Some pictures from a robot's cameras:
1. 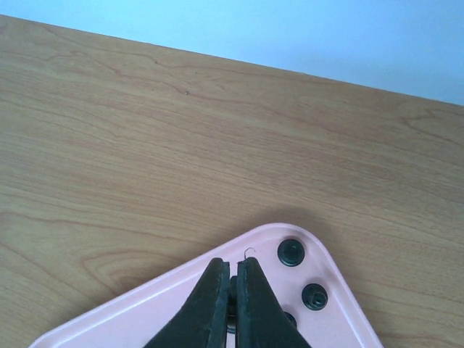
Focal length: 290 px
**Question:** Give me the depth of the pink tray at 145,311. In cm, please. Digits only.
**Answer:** 18.9

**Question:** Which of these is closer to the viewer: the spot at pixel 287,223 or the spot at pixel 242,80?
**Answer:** spot at pixel 287,223

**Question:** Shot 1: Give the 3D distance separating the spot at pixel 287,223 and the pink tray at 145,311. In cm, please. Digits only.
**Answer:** 11.3

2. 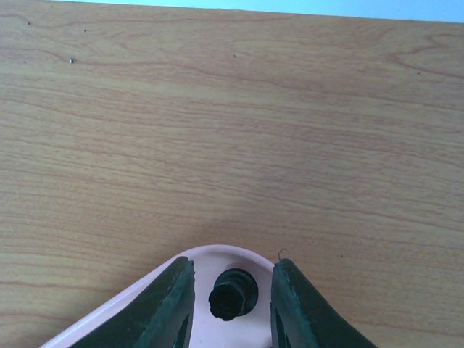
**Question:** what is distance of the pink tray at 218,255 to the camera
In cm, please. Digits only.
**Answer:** 11.0

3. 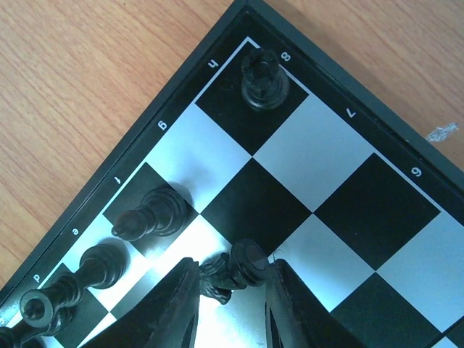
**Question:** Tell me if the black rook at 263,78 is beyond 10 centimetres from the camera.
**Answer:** No

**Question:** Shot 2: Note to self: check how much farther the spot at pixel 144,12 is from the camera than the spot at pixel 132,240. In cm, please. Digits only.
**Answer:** 3.7

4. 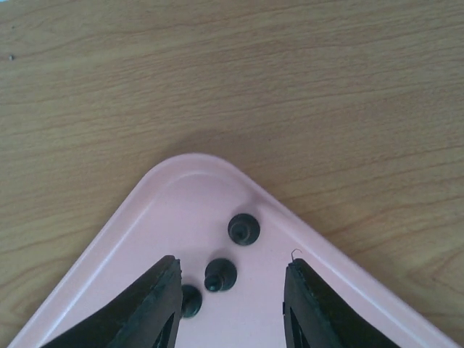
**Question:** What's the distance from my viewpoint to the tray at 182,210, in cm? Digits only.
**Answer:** 14.7

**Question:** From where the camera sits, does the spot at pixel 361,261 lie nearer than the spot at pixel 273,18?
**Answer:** Yes

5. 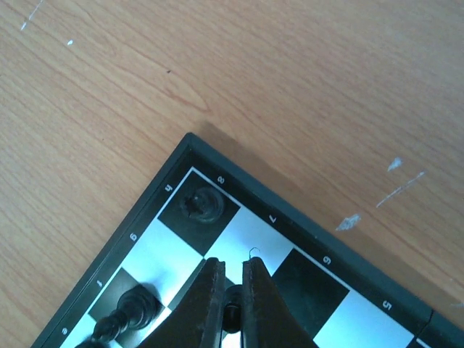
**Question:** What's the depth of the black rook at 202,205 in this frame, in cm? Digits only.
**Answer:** 11.8

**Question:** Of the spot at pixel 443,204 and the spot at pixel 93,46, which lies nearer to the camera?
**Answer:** spot at pixel 443,204

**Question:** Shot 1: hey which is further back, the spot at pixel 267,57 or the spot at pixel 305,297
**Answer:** spot at pixel 267,57

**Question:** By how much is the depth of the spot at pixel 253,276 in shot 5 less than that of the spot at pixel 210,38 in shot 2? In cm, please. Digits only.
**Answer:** 7.9

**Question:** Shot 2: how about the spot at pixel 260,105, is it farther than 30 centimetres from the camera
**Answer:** No

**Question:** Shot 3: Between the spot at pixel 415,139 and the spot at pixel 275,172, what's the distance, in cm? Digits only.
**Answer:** 5.1

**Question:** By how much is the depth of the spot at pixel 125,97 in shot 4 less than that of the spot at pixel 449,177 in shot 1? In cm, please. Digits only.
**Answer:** 2.6

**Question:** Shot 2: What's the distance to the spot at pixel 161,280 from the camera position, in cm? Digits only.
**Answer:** 7.0

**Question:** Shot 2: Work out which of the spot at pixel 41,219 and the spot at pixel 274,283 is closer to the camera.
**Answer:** spot at pixel 274,283

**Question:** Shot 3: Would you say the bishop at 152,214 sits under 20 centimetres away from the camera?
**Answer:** Yes

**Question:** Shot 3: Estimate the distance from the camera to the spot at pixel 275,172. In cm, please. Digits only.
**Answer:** 10.9

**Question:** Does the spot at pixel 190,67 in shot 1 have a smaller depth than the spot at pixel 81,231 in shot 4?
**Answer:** No

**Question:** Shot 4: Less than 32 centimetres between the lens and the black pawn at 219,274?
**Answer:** Yes

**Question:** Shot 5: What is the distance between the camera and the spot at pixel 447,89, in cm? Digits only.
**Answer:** 14.5

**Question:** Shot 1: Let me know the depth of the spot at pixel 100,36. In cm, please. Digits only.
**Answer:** 28.3

